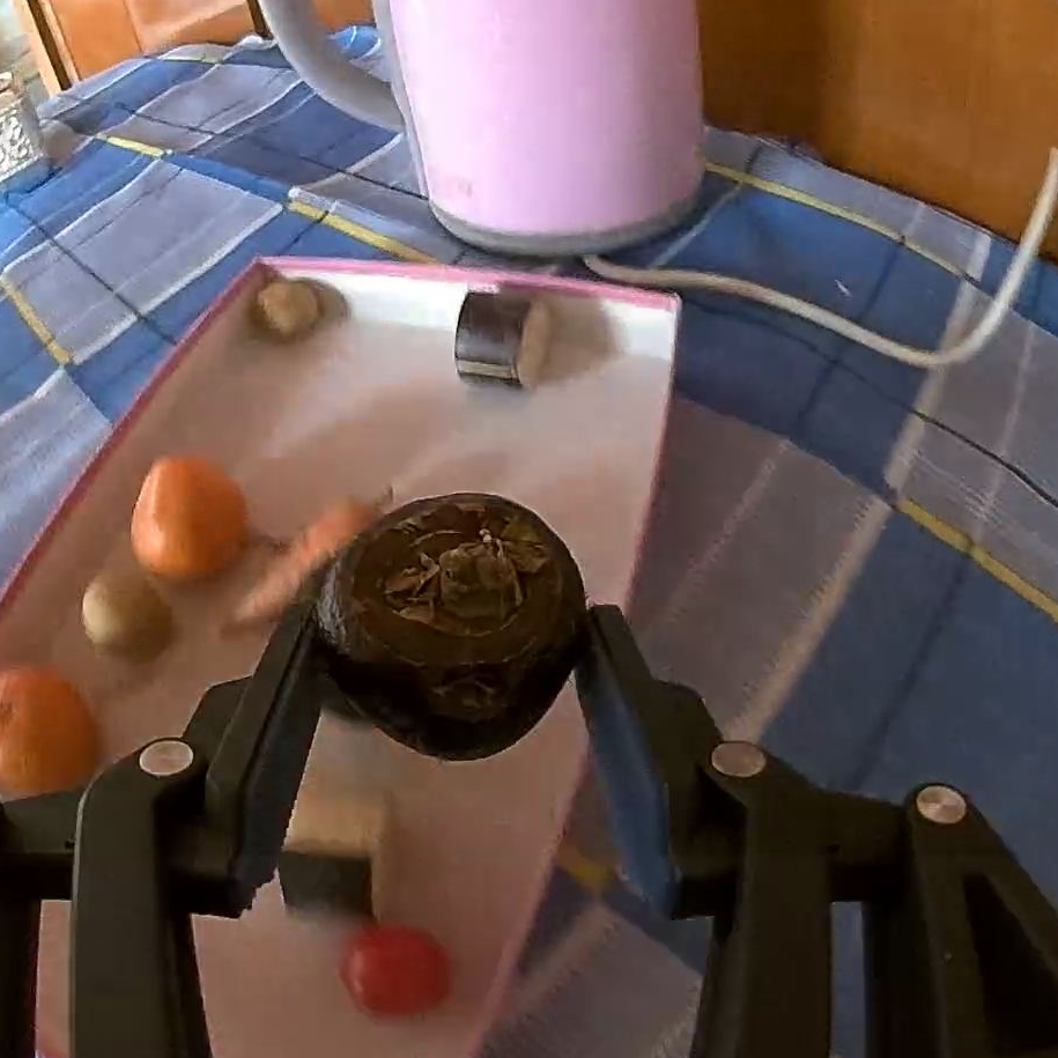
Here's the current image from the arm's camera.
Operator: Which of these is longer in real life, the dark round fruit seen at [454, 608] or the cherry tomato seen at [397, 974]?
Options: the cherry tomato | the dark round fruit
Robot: the dark round fruit
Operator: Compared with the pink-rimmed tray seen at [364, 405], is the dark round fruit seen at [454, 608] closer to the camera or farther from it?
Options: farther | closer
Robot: closer
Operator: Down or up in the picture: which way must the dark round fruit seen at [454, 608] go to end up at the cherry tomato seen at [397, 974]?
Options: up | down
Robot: down
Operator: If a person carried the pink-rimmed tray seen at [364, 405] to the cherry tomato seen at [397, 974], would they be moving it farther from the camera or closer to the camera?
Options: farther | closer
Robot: closer
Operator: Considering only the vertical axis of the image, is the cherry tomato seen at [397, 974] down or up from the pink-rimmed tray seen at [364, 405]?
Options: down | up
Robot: down
